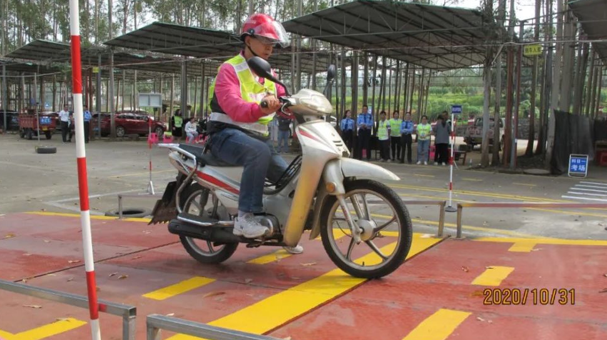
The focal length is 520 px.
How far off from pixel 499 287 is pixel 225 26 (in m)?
42.6

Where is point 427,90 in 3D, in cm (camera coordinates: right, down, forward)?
(796, -507, 3306)

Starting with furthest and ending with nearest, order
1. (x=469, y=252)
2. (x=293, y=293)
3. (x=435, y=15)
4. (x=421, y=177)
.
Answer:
(x=435, y=15), (x=421, y=177), (x=469, y=252), (x=293, y=293)

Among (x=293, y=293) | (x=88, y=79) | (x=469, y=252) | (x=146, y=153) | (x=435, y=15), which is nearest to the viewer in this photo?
(x=293, y=293)

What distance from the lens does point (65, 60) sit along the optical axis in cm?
2769

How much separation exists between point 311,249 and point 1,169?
38.3 feet

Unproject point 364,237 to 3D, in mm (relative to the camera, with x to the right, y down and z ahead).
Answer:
(464, 516, 3919)

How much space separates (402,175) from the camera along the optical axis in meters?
13.8

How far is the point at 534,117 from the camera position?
20078 millimetres

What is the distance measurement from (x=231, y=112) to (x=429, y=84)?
30.5m

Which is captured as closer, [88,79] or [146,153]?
[146,153]

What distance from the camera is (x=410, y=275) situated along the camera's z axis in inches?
165

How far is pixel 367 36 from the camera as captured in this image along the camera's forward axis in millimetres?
19510

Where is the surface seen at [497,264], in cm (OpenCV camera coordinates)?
(171, 83, 453)

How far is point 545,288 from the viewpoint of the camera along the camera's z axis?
378 centimetres

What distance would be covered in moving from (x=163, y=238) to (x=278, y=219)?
2.39 metres

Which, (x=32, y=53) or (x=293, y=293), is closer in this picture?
(x=293, y=293)

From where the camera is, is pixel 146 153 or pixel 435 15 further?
pixel 146 153

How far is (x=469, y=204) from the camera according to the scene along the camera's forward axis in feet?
18.4

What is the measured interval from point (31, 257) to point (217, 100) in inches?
105

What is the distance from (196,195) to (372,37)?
16376mm

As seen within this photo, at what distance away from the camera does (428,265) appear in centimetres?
451

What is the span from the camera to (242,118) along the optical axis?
13.0 feet
